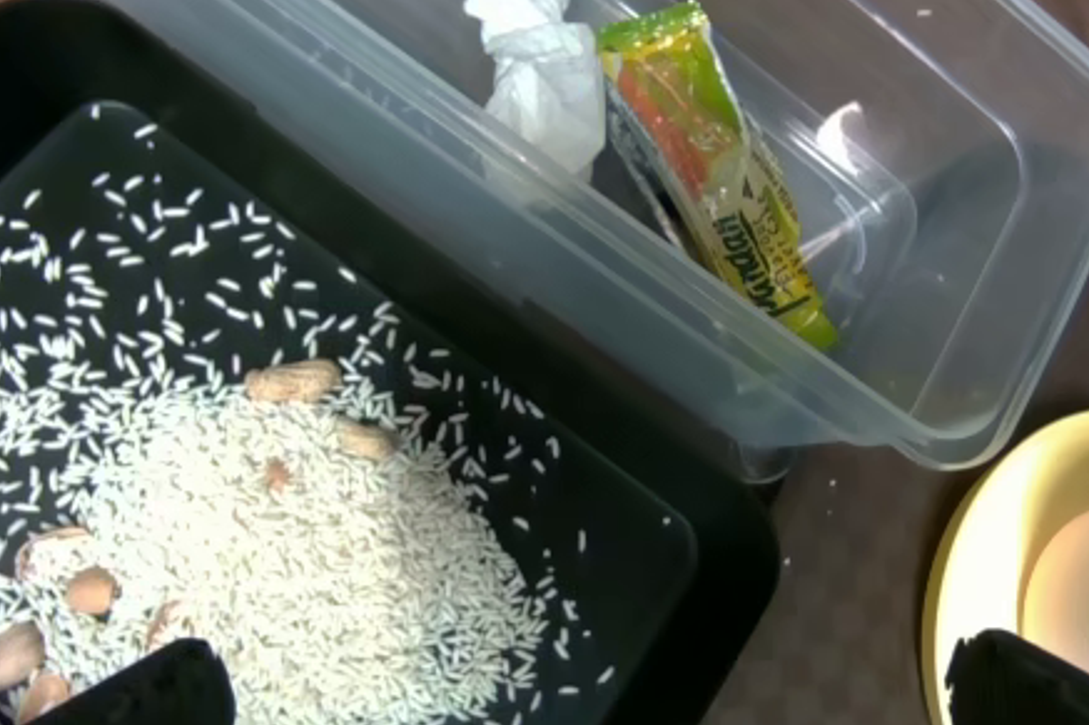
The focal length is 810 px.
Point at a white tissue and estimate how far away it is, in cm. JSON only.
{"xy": [527, 43], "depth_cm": 25.3}
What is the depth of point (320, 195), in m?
0.245
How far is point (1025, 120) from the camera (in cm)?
24.7
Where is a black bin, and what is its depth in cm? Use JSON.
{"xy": [728, 616], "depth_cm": 26.1}
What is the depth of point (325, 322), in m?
0.257
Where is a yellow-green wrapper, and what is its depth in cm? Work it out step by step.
Location: (716, 168)
Edges: (675, 208), (773, 160)
Size in pixels = sqrt((773 - 675)**2 + (208 - 160)**2) = 109 px
Physical size ~ 3.9 cm
Depth = focal length * physical size / size in pixels = 810 * 3.9 / 109 = 29.0 cm
